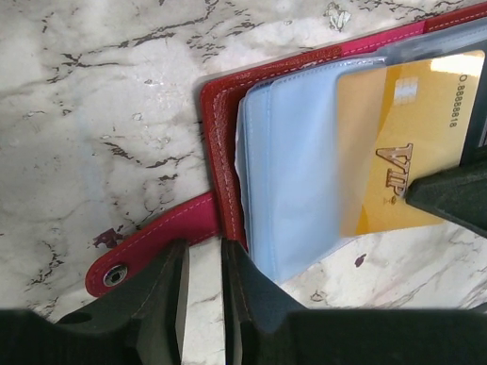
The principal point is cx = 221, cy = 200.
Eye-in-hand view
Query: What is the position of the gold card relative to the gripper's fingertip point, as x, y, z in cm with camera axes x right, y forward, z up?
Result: [8.1, 0.0, 5.4]
